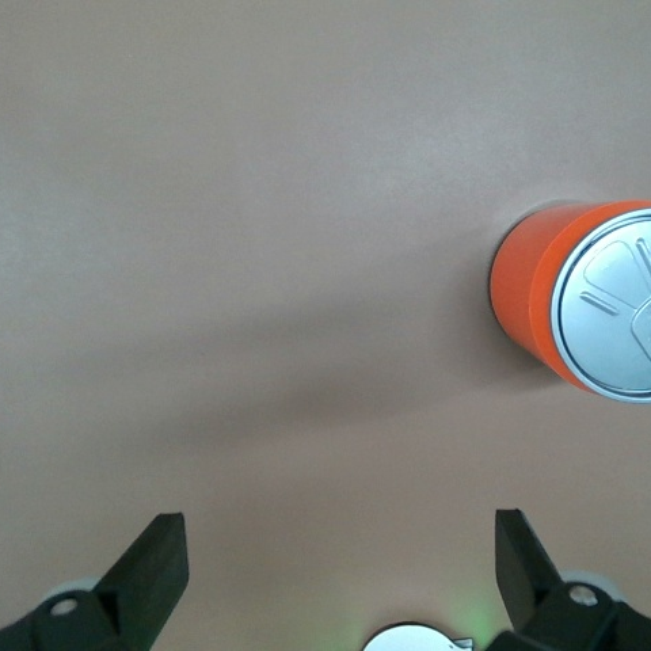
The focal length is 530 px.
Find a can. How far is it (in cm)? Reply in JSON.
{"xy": [624, 294], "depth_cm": 43.3}
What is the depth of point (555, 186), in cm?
60.8
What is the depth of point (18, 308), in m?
0.641
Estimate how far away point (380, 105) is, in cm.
59.2
